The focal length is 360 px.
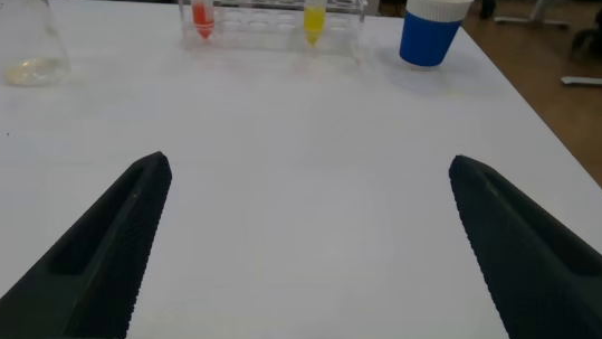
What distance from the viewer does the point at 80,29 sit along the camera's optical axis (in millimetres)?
523

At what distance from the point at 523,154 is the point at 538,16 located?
9.823ft

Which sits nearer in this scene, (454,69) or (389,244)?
(389,244)

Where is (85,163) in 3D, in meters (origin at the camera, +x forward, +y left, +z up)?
(0.319, 0.196, 0.005)

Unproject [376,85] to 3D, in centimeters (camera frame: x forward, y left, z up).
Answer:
(46.2, -9.4, 10.4)

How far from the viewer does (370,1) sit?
1731 millimetres

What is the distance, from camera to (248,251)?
0.267 meters

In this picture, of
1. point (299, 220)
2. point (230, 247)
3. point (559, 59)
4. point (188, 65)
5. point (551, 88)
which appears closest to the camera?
point (230, 247)

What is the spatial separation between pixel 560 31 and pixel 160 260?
3326 millimetres

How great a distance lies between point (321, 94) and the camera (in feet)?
1.433

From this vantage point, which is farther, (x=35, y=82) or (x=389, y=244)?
(x=35, y=82)

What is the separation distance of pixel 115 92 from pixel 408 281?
36.7cm

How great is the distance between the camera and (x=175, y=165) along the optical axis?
0.329 metres

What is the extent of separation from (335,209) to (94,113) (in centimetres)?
27.4

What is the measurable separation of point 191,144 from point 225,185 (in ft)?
0.217

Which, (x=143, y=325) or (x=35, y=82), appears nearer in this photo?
(x=143, y=325)

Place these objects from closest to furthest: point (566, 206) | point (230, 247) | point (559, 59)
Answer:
point (230, 247) → point (566, 206) → point (559, 59)

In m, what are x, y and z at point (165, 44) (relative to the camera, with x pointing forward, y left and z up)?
(0.506, 0.190, 0.176)

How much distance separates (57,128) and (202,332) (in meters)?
0.268

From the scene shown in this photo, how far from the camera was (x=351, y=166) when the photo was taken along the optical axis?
34.7 cm

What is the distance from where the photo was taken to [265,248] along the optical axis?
270 mm

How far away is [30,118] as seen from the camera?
14.21 inches

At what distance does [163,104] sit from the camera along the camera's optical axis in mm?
397
